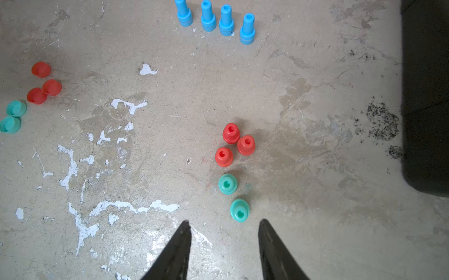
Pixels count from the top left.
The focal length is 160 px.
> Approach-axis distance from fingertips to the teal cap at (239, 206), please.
Around 7.3 cm to go.
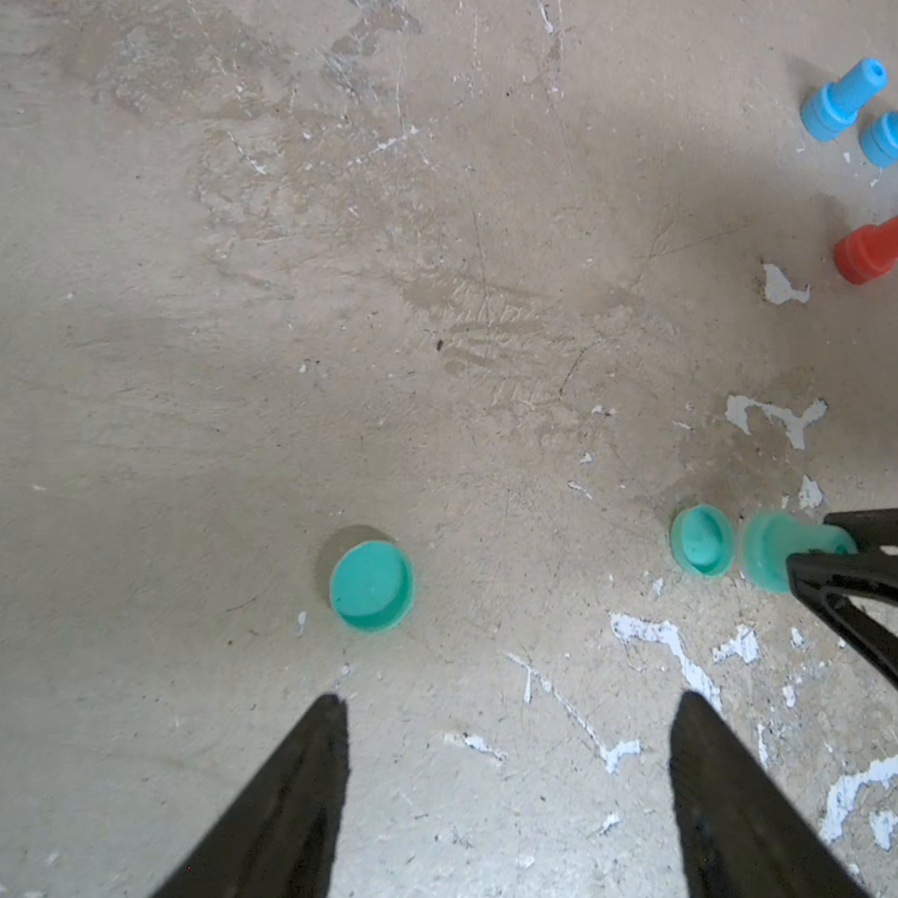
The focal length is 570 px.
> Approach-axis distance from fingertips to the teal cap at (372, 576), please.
Around 7.9 cm to go.
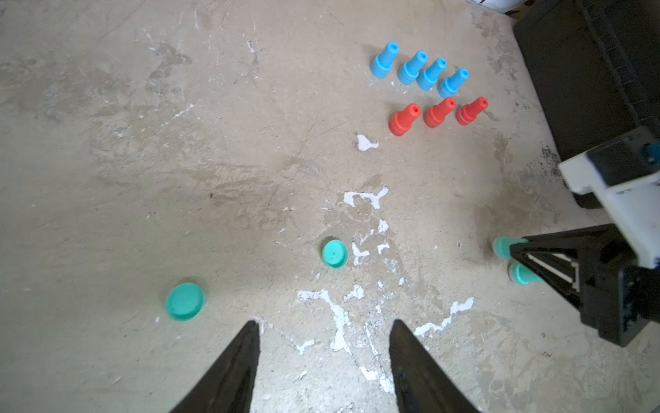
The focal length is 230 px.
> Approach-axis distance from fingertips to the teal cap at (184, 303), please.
Around 6.6 cm to go.
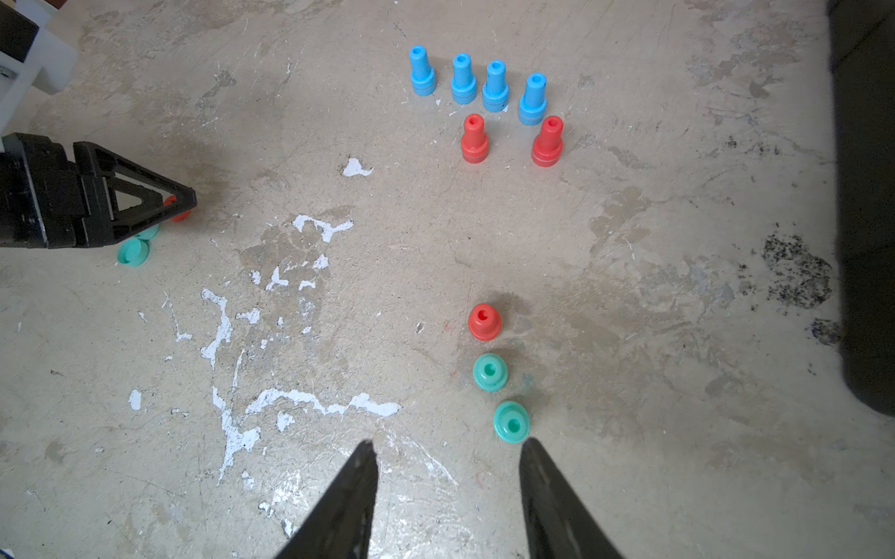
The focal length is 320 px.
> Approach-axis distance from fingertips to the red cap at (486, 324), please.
Around 12.4 cm to go.
